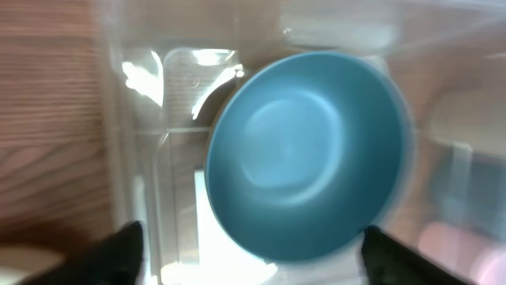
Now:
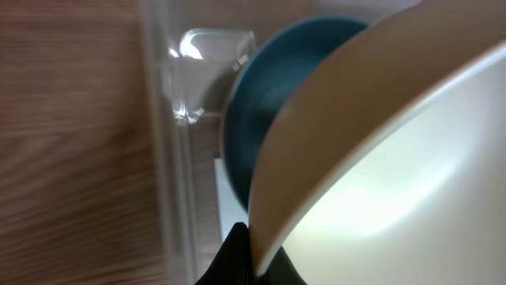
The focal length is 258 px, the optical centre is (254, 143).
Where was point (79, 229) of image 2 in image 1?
[67, 231]
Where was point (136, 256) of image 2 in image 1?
hidden
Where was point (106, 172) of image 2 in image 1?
[93, 181]
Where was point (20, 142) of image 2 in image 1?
[14, 152]
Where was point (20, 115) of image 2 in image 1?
[14, 127]
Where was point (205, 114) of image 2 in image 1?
[189, 130]
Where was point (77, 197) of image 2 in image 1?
[66, 203]
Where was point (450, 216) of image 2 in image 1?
hidden
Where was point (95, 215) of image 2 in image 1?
[82, 220]
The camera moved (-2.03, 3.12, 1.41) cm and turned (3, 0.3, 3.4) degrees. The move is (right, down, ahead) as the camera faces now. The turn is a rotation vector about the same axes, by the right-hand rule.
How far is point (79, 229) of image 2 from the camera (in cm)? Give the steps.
Same point in image 1: (67, 231)
Lens distortion: small
Without the rotation = (67, 231) rotated by (-3, -0.3, -3.4) degrees = (67, 258)
Parallax in y = 258 - 229 = 29 px
Pixels from centre = 258 - 143 = 115 px
Depth = (focal length * move down - pixels from centre * move ahead) / parallax = (258 * 3.12 - 115 * 1.41) / 29 = (804.96 - 162.15) / 29 = 642.81 / 29 = 22.2 cm
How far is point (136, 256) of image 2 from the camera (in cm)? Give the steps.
Same point in image 1: hidden, so can't triangulate
Depth by eye ≈ 23.0 cm
